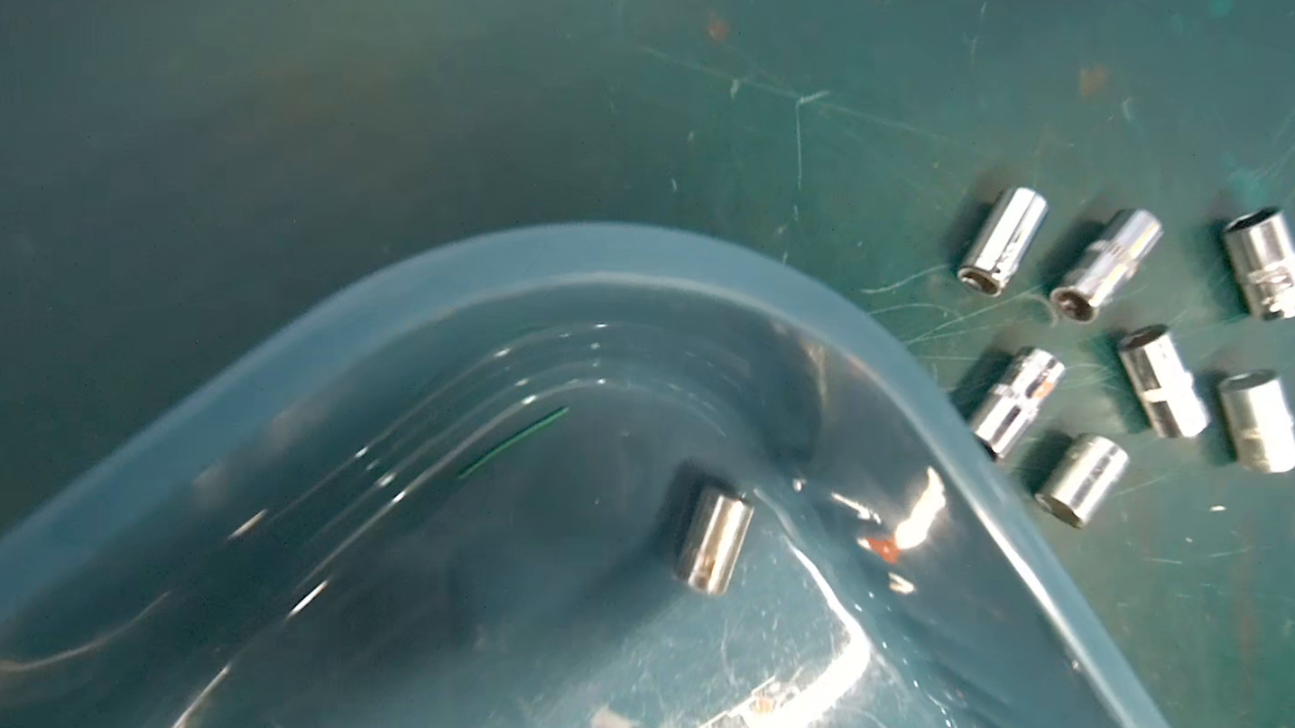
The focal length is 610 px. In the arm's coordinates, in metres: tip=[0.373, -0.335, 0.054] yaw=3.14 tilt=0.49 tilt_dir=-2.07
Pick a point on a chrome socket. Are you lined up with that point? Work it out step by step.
Chrome socket: pixel (712, 538)
Going straight down, the gripper lands at: (699, 620)
Error right in the picture ≈ 0.002 m
Error up in the picture ≈ 0.017 m
Picture right, in the arm's axes = (cos(yaw), sin(yaw)) = (cos(3.14), sin(3.14)) = (-1.000, 0.002)
Picture up, in the arm's axes = (-sin(yaw), cos(yaw)) = (-0.002, -1.000)
Move = error right × picture right + error up × picture up = 0.002 × (-1.000, 0.002) + 0.017 × (-0.002, -1.000) = (-0.002, -0.017) m
Goal = tip + move = (0.373, -0.335) + (-0.002, -0.017) = (0.371, -0.352) m
Length of the move = √((-0.002)² + (-0.017)²) = 0.017 m
Lined up (within 0.02 m)? 0.017 < 0.02, so yes
